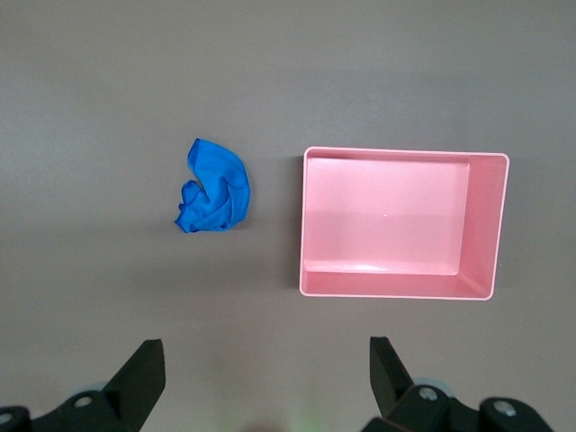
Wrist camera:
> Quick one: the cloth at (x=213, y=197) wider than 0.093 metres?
Yes.
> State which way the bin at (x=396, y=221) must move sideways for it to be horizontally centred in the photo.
left
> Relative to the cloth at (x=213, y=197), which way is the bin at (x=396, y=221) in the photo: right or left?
right
